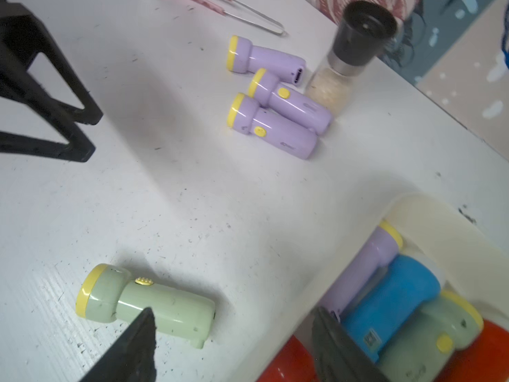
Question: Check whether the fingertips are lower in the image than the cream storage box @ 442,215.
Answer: Yes.

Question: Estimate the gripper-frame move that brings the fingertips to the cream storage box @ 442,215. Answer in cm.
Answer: 21.5 cm right, then 4.5 cm down, then 14.2 cm forward.

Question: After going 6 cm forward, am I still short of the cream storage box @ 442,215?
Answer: Yes.

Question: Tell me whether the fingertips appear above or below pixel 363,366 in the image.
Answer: Above.

